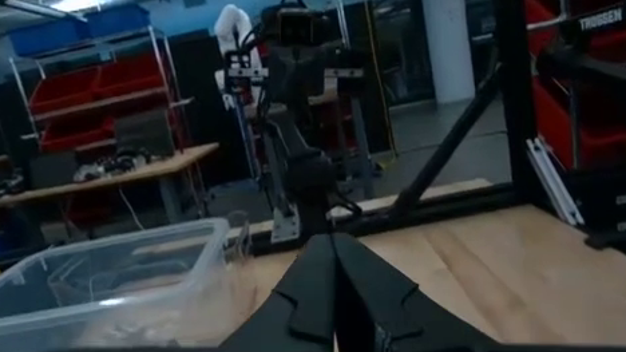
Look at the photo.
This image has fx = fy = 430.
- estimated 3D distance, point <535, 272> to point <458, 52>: 4.3 m
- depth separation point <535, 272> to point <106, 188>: 2.1 m
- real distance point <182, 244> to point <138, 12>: 3.3 m
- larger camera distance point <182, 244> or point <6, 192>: Point <6, 192>
